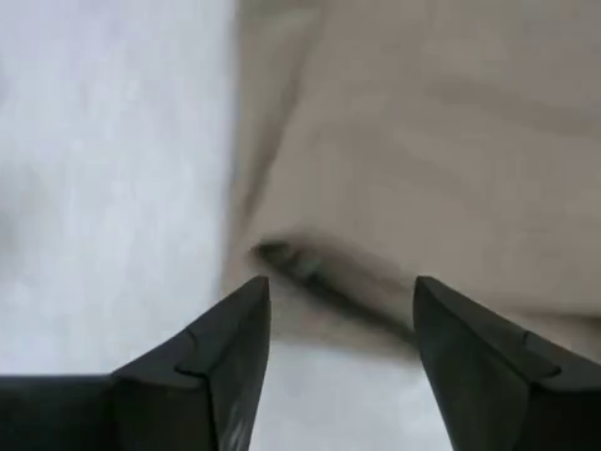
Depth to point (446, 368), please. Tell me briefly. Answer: Point (446, 368) appears at a camera distance of 8.4 cm.
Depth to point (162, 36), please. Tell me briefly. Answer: Point (162, 36) appears at a camera distance of 26.2 cm.
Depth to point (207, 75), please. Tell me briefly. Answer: Point (207, 75) appears at a camera distance of 25.6 cm.
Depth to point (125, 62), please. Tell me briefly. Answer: Point (125, 62) appears at a camera distance of 25.9 cm.
